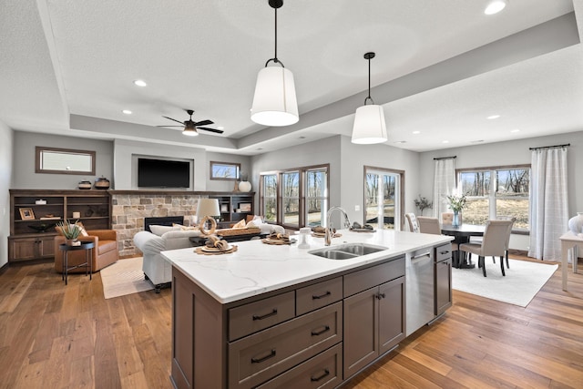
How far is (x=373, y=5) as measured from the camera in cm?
219

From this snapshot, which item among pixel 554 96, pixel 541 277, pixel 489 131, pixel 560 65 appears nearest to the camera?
pixel 560 65

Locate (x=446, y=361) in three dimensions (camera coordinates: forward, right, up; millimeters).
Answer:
(2195, 1262, -1355)

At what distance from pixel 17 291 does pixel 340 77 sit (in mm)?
5279

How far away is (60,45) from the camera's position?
2721 mm

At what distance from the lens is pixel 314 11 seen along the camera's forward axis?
2.26m

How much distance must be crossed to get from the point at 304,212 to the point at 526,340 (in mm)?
4548

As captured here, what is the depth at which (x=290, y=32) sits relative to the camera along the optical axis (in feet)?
8.33

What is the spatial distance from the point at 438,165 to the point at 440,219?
158cm

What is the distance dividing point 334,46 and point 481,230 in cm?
398

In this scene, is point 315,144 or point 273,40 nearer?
point 273,40

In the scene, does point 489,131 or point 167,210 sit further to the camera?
point 167,210

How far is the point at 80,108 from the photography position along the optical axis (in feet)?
15.9

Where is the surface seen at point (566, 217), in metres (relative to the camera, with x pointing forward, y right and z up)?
(5.22, 5.31, -0.44)

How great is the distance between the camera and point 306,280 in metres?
1.55

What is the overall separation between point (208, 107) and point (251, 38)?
235 centimetres

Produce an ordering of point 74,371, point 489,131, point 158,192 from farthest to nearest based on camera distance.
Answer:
point 158,192, point 489,131, point 74,371

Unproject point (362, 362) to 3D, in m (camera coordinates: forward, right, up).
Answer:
(1.93, 0.50, -1.20)

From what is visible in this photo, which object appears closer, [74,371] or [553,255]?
[74,371]

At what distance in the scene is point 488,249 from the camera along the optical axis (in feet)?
14.2

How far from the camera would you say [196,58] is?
3037 millimetres

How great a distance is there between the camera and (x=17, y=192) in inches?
205

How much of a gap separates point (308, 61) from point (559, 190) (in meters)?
5.75
